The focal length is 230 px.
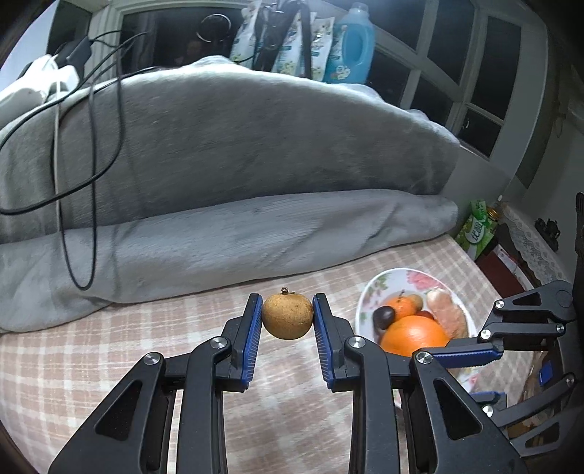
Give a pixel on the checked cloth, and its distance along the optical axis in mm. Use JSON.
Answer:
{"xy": [109, 350], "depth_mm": 141}

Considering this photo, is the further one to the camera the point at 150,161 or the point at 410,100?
the point at 410,100

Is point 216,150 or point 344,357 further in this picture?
point 216,150

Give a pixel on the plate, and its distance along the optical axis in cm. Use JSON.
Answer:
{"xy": [379, 283], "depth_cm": 22.9}

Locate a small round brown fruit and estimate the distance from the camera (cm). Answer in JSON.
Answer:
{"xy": [287, 315], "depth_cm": 10.5}

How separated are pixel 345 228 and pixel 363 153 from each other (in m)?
0.097

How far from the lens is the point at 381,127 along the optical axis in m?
0.233

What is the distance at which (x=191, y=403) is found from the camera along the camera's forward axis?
0.047 metres

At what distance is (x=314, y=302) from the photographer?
0.111 metres

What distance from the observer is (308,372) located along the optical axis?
0.176 metres

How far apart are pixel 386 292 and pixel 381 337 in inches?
2.18

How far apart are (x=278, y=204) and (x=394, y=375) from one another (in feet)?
0.643

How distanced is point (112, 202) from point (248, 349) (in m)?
0.193

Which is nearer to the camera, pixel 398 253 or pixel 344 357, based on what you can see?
pixel 344 357

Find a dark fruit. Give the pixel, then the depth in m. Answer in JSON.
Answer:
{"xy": [383, 315], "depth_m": 0.193}

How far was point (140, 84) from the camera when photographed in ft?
0.372

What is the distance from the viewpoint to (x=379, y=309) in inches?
7.87

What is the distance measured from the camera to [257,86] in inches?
6.13

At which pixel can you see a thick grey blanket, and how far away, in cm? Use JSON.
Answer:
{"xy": [237, 164], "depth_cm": 20.2}

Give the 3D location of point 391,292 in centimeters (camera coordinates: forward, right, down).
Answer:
(23.3, 11.8, 5.8)

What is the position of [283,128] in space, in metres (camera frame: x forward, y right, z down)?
(0.194, -0.004, -0.107)

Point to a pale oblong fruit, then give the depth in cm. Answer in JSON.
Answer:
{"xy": [447, 315], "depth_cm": 16.2}

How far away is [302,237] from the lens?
24.5 centimetres
